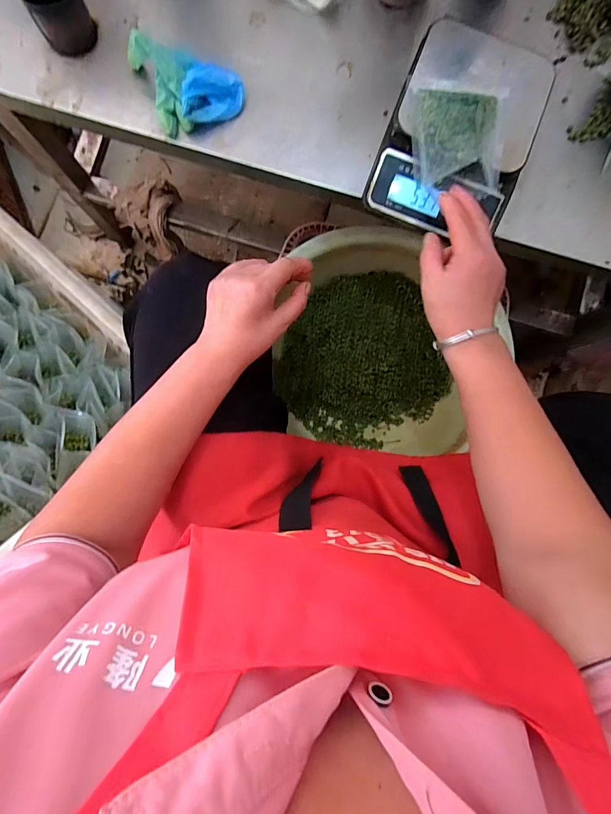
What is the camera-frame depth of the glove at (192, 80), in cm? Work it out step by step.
Edge pixels: (127, 54), (244, 106)
True size across the line of sight ≈ 14.3 cm
Size in pixels = √((244 − 127)² + (106 − 54)²) = 128 px
Focal length ≈ 390 px
Distance = focal length × true size ÷ size in pixels = 390 × 14.3 ÷ 128 = 43.6 cm
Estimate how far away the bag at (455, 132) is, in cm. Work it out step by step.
Edge pixels: (438, 87), (438, 185)
True size across the line of sight ≈ 9.9 cm
Size in pixels = 185 − 87 = 98 px
Distance = focal length × true size ÷ size in pixels = 390 × 9.9 ÷ 98 = 39.4 cm
